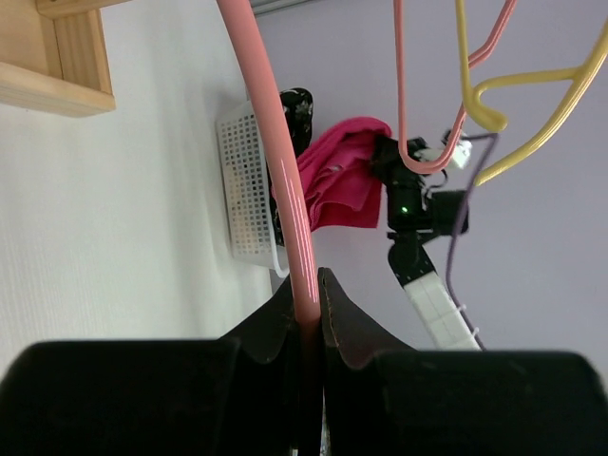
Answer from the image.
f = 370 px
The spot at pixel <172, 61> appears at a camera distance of 23.1 inches.
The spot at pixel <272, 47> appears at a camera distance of 35.1 inches.
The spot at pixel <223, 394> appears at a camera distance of 1.2 inches.
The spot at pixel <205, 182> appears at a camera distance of 25.6 inches.
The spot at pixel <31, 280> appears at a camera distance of 13.3 inches.
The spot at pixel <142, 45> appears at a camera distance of 20.5 inches.
